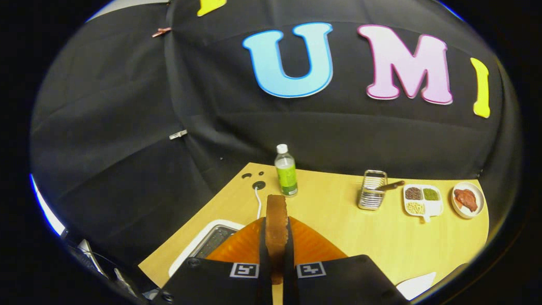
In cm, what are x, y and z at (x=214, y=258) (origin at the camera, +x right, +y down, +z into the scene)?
(-3.6, 7.5, 8.1)

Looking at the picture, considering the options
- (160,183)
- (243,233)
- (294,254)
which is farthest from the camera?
(160,183)

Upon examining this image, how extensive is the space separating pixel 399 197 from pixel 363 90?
0.44 meters

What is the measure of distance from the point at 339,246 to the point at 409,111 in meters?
0.55

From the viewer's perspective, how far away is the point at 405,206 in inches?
15.03

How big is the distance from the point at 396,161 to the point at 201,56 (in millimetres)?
1009

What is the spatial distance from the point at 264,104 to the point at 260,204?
0.44 m

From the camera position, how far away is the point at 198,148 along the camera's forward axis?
87.5 centimetres

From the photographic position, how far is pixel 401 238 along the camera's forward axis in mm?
300

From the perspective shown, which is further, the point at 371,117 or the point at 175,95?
the point at 175,95

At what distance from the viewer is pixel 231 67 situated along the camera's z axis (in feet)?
2.02

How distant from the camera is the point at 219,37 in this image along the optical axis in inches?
21.49

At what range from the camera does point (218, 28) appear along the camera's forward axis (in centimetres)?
52.0

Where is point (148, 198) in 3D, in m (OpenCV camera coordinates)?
(-0.581, 0.250, 0.617)

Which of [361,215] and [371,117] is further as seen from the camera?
[371,117]

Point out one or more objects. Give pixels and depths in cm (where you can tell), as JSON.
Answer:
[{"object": "small ribbed metal rack", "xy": [372, 191], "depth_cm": 40.3}, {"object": "white cable", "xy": [258, 200]}, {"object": "white-rimmed tray", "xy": [204, 242], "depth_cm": 26.7}, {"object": "round white plate", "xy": [467, 199]}, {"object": "clear plastic bottle", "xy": [285, 170]}, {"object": "bench", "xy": [356, 231], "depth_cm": 38.2}]

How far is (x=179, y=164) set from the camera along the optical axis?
2.599 feet

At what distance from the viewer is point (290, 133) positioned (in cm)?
68.4
